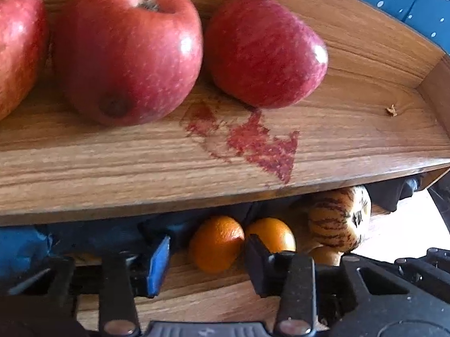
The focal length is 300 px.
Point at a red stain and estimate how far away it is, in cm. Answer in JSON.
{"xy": [248, 141], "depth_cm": 15.1}
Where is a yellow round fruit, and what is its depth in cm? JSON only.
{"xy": [272, 231], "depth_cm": 17.2}
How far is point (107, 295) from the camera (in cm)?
7.2
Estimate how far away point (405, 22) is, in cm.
22.7
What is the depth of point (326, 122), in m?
0.18
